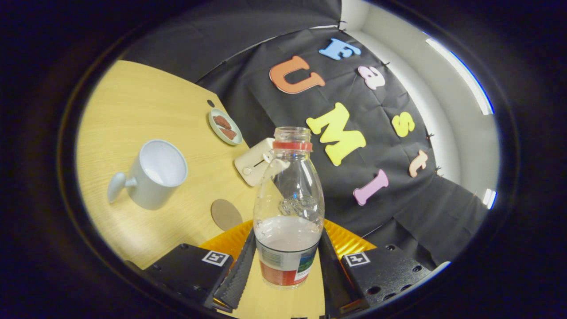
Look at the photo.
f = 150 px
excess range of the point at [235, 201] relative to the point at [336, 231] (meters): 0.251
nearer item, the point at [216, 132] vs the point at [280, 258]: point at [280, 258]
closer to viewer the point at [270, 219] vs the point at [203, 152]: point at [270, 219]
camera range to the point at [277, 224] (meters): 0.095
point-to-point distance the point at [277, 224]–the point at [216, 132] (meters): 0.534
